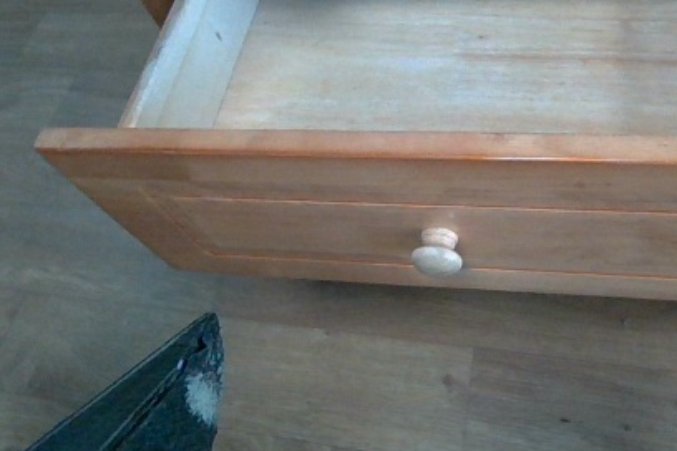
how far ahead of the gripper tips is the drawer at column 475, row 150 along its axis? approx. 162 millimeters
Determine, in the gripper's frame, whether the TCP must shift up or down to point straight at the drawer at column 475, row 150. down
